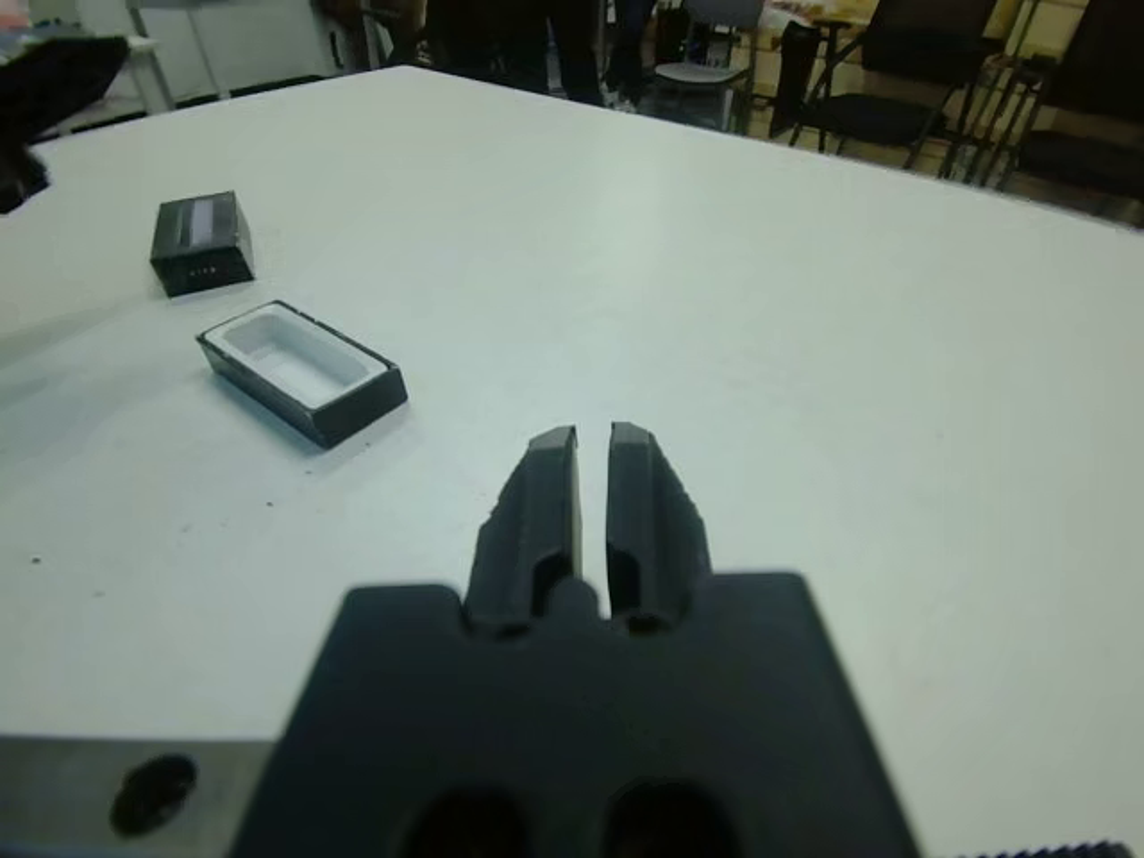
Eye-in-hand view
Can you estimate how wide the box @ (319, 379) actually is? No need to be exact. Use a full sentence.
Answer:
The estimated width of the box @ (319, 379) is 5 centimeters.
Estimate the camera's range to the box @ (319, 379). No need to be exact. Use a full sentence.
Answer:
Along the camera's viewing axis, the box @ (319, 379) is 28 centimeters out.
